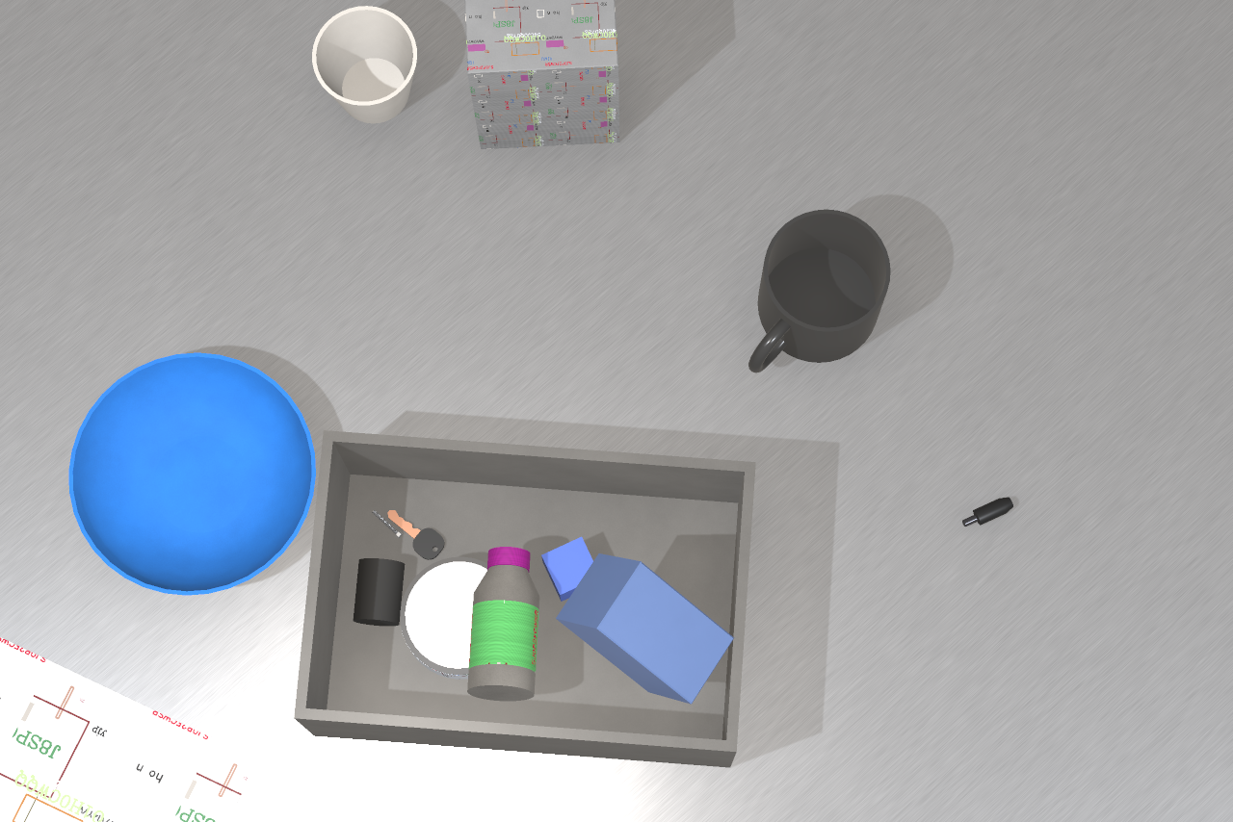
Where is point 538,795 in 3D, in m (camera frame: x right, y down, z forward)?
(-0.056, 0.276, 1.933)

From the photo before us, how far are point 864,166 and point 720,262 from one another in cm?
13.2

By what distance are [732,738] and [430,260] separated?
0.45 meters

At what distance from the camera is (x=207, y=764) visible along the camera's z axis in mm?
1939

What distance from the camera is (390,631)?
195.6 cm

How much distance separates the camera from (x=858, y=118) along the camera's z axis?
6.701 feet

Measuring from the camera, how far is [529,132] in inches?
78.92

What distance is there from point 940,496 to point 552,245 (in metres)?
0.34

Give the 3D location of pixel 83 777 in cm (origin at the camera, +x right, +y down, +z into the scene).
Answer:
(-38.3, 26.3, 193.8)

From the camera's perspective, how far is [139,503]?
1.98 m

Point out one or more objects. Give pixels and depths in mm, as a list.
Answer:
- block (644, 628): 1803 mm
- cube (567, 566): 1934 mm

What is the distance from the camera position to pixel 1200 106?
6.703 ft

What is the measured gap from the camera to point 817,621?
195.9cm

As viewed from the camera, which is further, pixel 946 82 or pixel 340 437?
pixel 946 82

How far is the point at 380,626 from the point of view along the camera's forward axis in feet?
6.42

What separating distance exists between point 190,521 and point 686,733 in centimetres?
39.4
